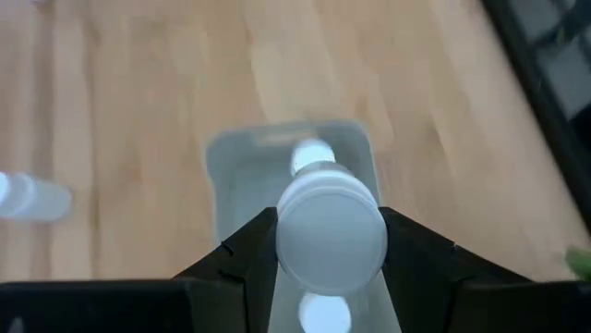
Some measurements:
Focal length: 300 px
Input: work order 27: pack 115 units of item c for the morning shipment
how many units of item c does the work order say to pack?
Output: 115 units
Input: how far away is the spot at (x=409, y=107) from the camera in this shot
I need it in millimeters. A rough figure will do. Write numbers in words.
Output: three hundred thirty-five millimetres
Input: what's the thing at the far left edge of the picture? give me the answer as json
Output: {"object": "white bottle"}
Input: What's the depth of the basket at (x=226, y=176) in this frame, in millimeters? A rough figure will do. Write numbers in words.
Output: three hundred twelve millimetres
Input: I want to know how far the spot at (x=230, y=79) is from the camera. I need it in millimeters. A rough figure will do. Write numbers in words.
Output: three hundred forty-nine millimetres
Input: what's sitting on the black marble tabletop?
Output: the tabletop is light wood, not black marble
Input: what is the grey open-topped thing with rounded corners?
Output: a plastic bin
